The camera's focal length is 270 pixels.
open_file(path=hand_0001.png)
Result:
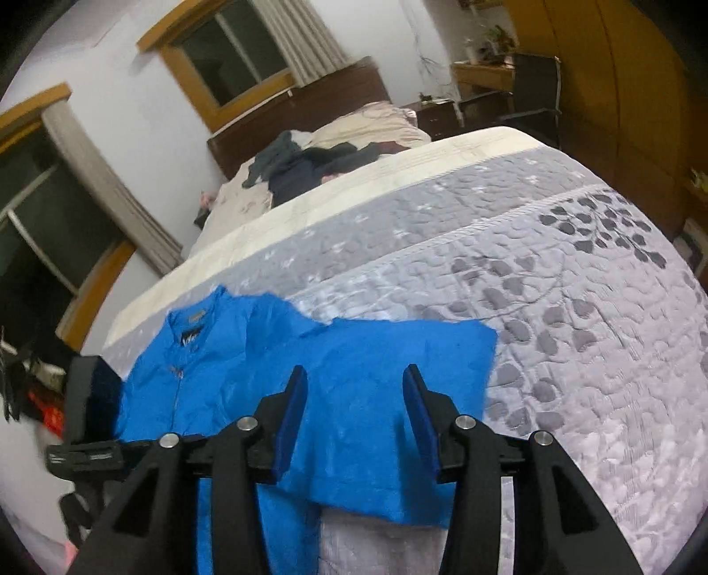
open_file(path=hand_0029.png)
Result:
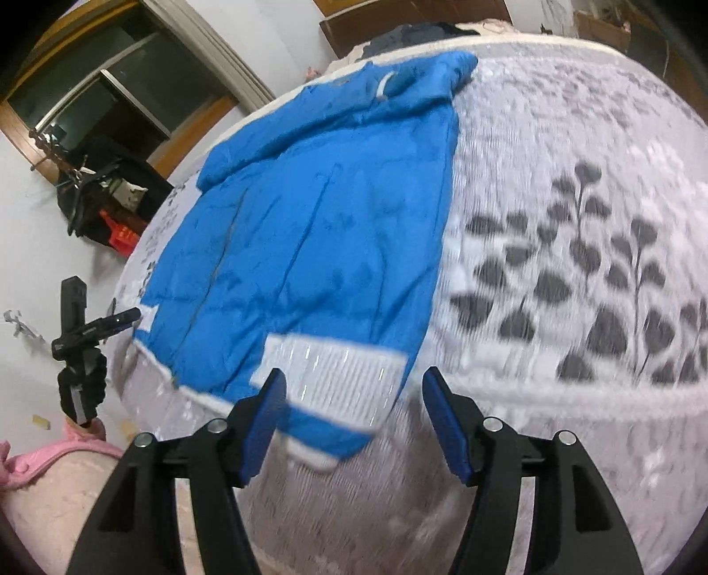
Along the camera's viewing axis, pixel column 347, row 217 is 18 cm out.
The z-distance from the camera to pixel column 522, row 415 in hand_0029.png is 10 cm.
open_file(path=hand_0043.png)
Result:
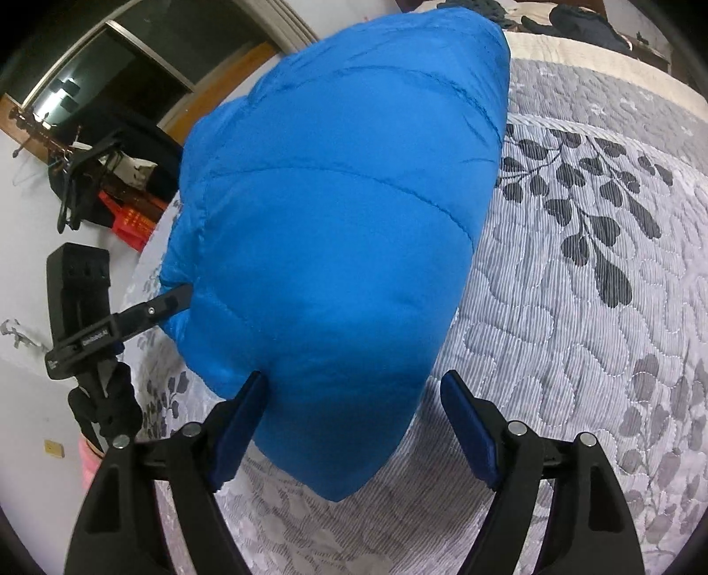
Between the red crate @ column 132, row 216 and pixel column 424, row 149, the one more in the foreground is pixel column 424, row 149.
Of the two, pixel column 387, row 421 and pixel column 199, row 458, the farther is pixel column 387, row 421.
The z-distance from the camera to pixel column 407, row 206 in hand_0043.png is 11 cm.
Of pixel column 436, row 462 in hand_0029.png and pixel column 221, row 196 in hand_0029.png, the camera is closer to pixel column 436, row 462 in hand_0029.png.
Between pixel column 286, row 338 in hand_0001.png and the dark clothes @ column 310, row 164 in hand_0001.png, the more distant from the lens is the dark clothes @ column 310, row 164 in hand_0001.png.
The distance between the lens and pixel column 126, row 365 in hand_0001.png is 48 cm.
